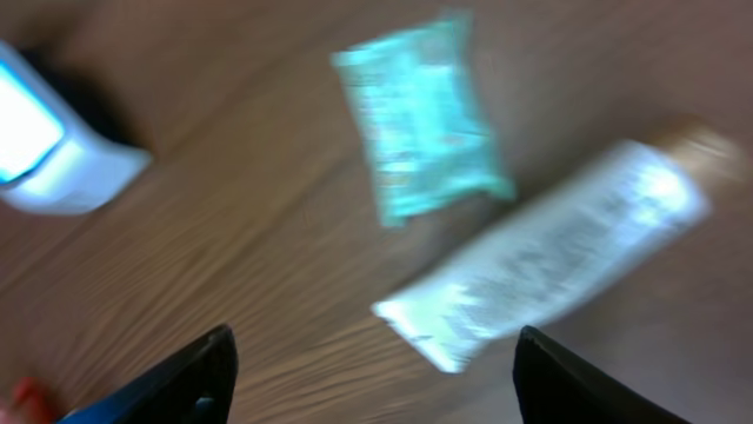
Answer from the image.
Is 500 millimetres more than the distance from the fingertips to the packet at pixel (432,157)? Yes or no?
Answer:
Yes.
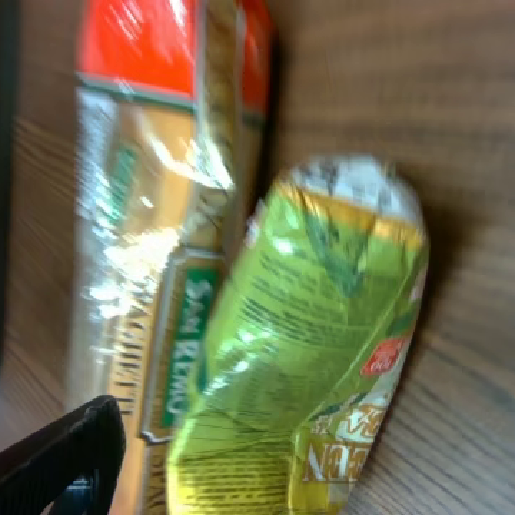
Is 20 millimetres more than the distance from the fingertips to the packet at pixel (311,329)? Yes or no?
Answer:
No.
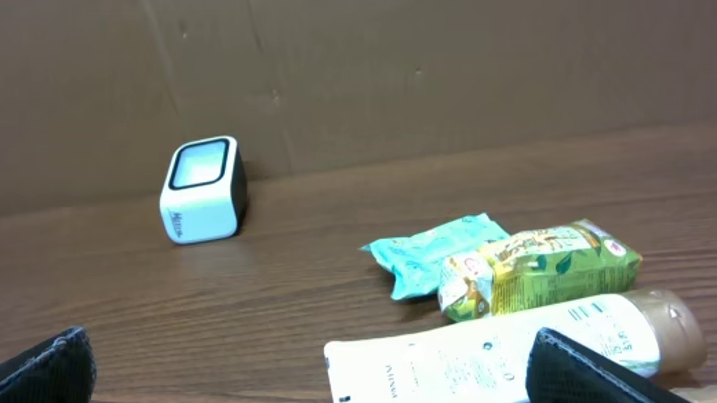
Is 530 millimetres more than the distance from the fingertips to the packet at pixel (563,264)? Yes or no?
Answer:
Yes.
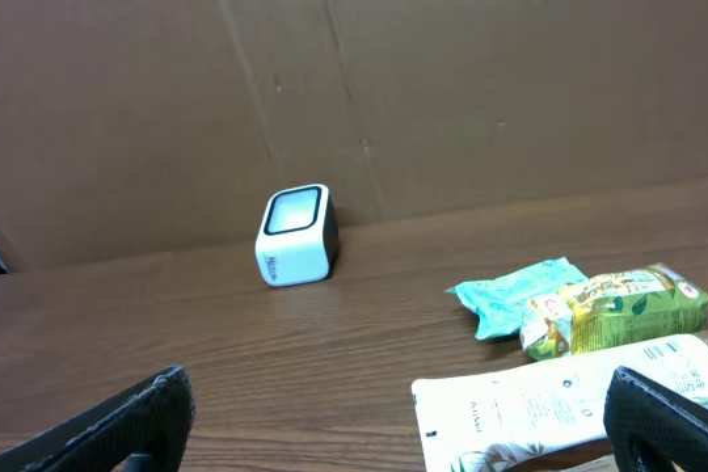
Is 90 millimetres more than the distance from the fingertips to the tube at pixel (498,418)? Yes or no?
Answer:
No.
